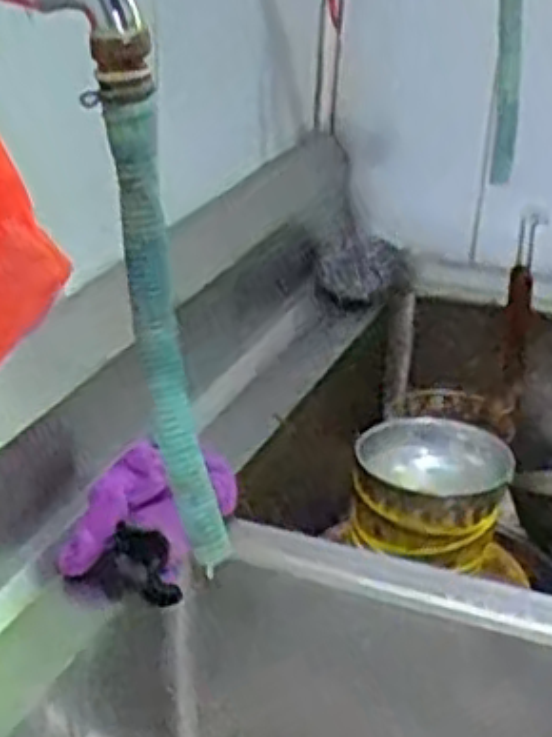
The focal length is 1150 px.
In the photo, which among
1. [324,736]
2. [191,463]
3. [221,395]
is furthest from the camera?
[221,395]

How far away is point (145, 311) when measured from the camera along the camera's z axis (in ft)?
1.54

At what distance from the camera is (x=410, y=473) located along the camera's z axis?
1010 millimetres

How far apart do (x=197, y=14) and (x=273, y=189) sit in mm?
278

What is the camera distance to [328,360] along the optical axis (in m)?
1.12

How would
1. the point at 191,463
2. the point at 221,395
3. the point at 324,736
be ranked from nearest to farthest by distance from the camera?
the point at 191,463
the point at 324,736
the point at 221,395

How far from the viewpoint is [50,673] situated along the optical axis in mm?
717

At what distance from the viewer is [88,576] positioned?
2.517 ft

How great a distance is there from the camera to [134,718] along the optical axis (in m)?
0.83

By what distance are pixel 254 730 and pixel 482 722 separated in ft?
0.59

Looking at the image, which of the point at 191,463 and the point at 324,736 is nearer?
the point at 191,463

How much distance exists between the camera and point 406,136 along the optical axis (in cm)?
123.3

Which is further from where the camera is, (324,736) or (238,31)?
(238,31)

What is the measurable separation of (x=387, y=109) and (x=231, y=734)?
0.66 m

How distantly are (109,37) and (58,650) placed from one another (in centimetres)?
43.8

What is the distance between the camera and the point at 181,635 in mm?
802

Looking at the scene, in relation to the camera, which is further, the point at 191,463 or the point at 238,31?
the point at 238,31

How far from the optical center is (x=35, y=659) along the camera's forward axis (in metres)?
0.72

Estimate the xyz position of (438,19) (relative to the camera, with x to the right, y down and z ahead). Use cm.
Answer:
(14.8, -31.8, 112.1)

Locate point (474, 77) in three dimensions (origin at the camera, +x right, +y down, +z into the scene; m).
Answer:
(0.194, -0.283, 1.192)

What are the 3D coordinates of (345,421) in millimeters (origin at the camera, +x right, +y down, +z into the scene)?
(70, 54, 1164)

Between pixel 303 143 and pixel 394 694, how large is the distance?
0.60m

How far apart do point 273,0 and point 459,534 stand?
51.4cm
